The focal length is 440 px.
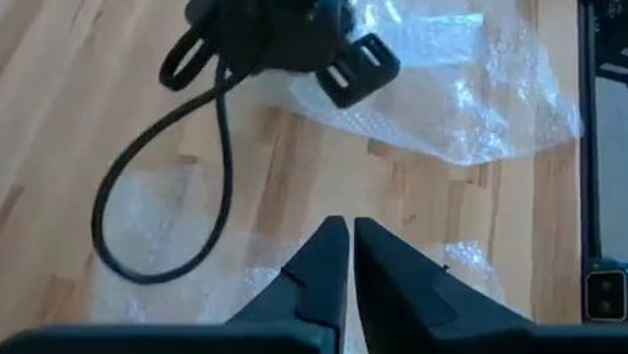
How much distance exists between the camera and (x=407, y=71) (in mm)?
474

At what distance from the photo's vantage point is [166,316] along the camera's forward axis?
371 mm

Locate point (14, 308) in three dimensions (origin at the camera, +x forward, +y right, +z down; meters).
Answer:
(0.360, -0.246, 0.108)

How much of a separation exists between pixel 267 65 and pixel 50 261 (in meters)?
0.279

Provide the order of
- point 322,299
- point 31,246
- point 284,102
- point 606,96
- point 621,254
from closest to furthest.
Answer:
point 322,299, point 31,246, point 284,102, point 621,254, point 606,96

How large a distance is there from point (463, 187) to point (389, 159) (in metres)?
0.078

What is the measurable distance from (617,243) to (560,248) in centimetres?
105.1

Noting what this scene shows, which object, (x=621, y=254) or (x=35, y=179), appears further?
(x=621, y=254)

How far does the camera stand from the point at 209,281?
38.4 cm

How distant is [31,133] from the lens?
407mm

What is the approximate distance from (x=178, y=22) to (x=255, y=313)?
1.509 feet

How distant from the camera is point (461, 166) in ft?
1.462

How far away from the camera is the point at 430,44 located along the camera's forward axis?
488 mm

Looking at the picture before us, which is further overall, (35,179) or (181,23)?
(181,23)

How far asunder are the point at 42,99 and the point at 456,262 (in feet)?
1.394

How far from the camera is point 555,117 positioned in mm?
477

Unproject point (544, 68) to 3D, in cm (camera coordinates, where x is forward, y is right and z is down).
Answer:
(49.5, 26.3, -12.4)

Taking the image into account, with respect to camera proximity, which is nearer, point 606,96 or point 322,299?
point 322,299

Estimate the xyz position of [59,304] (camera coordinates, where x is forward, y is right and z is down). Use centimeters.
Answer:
(36.4, -21.2, 10.6)

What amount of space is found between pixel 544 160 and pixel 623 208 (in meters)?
1.084

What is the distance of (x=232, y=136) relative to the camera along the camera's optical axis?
16.85 inches

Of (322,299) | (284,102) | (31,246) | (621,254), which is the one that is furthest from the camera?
(621,254)

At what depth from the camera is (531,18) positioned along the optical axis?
516 millimetres
